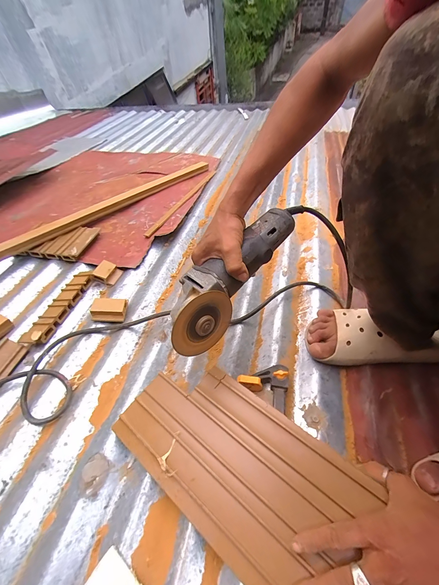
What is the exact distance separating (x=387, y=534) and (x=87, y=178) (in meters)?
1.28

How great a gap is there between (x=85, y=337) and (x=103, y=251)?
287mm

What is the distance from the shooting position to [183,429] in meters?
0.37

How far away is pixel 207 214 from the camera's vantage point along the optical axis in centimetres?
84.7

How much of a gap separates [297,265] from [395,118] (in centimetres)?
47.9

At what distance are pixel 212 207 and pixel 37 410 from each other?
0.72 meters

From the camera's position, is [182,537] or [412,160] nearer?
[412,160]

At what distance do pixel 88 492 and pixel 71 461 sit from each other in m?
0.06

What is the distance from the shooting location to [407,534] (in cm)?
23.9

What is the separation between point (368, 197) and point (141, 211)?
2.403 ft

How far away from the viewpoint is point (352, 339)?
17.72 inches

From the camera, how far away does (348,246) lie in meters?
0.33

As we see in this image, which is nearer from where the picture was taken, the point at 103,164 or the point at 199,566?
the point at 199,566

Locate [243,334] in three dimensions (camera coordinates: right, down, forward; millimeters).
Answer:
(49, 85, 522)

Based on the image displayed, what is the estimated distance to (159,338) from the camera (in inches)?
20.47

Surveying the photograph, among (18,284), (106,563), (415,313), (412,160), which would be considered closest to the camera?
(412,160)

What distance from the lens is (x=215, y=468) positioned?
13.16 inches

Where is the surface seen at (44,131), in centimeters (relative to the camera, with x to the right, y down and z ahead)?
(-108.3, -100.0, 159.5)

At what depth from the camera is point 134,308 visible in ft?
1.91

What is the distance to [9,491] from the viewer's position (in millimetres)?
363

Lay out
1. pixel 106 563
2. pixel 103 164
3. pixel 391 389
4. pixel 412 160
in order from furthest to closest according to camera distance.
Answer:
pixel 103 164 > pixel 391 389 > pixel 106 563 > pixel 412 160

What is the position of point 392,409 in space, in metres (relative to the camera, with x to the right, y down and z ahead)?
(0.284, 0.192, 0.422)

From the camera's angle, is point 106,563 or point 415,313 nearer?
point 106,563
